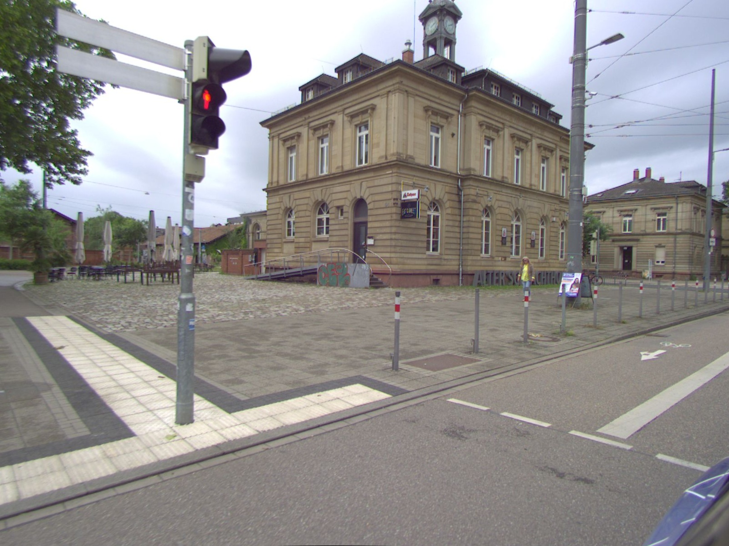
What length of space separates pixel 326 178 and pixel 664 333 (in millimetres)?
18074

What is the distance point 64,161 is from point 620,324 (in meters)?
26.1

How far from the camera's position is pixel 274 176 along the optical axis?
29702 mm

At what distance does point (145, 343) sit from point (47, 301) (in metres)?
10.9

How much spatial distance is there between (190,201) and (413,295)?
14498mm

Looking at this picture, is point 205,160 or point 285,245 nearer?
point 205,160

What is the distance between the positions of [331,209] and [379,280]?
582 cm

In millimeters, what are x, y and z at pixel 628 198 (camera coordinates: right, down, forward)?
(32795, -8942, 58422)

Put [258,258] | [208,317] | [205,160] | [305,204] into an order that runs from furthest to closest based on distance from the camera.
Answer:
[258,258]
[305,204]
[208,317]
[205,160]

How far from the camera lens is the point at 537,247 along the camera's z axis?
97.9 ft

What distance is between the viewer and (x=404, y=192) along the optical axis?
21508 millimetres

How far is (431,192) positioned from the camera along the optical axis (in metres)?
23.3

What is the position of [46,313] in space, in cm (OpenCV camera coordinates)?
(-898, 110, 1224)

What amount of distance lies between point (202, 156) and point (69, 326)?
26.3 ft

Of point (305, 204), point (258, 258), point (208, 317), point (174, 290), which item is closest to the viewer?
point (208, 317)

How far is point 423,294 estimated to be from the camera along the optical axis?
18572mm

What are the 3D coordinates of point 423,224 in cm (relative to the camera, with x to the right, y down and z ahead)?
(292, -233, 2289)

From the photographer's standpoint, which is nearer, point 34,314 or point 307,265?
point 34,314

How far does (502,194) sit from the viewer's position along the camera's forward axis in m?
26.8

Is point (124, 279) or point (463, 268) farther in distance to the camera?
point (124, 279)

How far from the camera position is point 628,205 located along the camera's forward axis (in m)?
58.6

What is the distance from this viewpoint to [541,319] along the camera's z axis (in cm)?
1251

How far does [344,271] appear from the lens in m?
21.7
